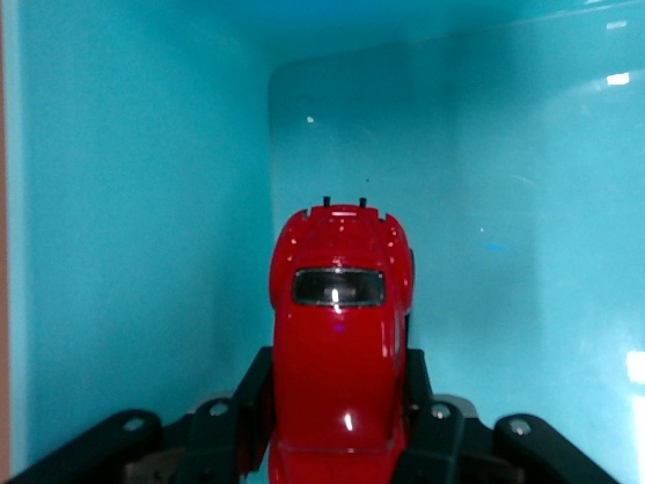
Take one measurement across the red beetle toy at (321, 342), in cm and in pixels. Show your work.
Actual size ≈ 4.0 cm
Edges: (274, 342), (405, 343)
Size in pixels = √((405 - 274)² + (343 - 342)²) = 131 px
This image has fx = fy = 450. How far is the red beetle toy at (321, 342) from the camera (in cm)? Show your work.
Depth = focal length · actual size / size in pixels = 450 · 4.0 / 131 = 13.7 cm
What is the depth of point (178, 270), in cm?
14.2
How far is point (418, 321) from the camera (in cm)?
17.8
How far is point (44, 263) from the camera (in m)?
0.10
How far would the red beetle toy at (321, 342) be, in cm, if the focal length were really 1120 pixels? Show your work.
Depth = focal length · actual size / size in pixels = 1120 · 4.0 / 131 = 34.2 cm
